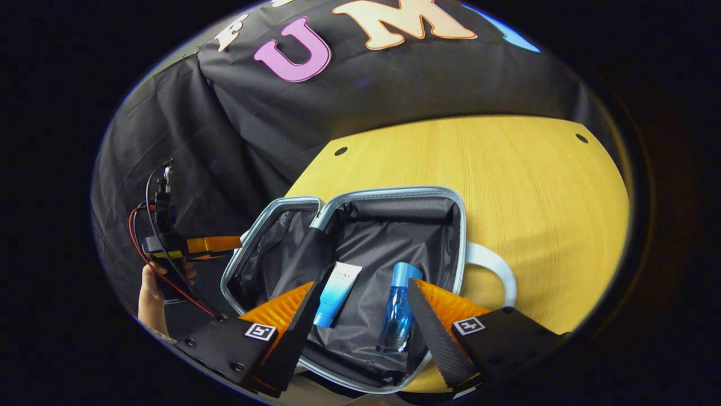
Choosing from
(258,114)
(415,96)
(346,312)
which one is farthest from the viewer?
(258,114)

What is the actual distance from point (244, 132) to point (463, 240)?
1.000m

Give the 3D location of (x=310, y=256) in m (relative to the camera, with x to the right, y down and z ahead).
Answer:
(-0.088, 0.097, 0.296)

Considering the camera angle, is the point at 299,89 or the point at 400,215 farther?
the point at 299,89

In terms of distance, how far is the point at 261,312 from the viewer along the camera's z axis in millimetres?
82

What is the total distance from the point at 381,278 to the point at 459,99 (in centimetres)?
61.6

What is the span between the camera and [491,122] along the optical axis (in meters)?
0.407

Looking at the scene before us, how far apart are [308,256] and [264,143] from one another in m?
0.763

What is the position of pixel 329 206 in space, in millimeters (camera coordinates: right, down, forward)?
(-58, -3, 343)

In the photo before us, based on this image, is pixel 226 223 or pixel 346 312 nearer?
pixel 346 312

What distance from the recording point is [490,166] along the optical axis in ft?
1.039

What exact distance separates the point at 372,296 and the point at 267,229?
34.7 centimetres

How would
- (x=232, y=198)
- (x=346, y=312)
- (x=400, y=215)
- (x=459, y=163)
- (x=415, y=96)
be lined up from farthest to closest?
(x=232, y=198) > (x=415, y=96) > (x=459, y=163) > (x=400, y=215) > (x=346, y=312)

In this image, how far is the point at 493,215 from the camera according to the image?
25.3cm

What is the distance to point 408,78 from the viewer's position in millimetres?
404

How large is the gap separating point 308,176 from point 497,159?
1.959 feet

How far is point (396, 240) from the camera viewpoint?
0.974 ft

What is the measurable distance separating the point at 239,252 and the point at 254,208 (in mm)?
526

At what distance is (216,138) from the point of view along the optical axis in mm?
616

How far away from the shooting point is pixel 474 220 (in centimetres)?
26.7

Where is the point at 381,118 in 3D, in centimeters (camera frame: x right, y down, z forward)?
(7.5, -36.7, 57.2)

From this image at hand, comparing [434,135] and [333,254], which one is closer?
[333,254]

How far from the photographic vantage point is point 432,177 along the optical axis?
0.373 meters
